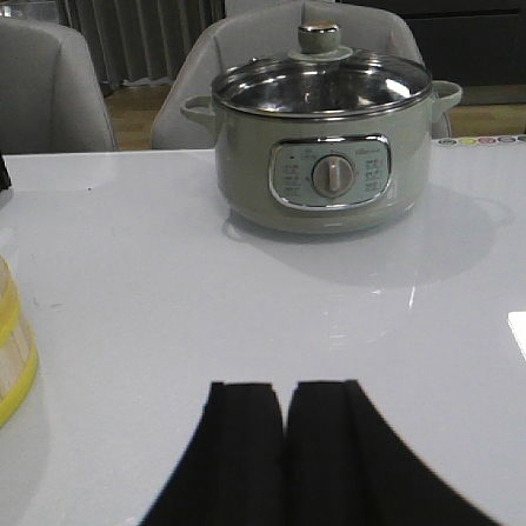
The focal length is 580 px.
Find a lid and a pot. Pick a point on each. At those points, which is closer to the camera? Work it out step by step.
Lid: pixel (267, 85), depth: about 64.8 cm
Pot: pixel (320, 128), depth: about 53.5 cm
Compare the depths: 53.5 < 64.8
Answer: pot
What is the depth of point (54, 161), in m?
0.844
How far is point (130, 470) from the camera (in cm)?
38.1
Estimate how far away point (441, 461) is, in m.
0.369
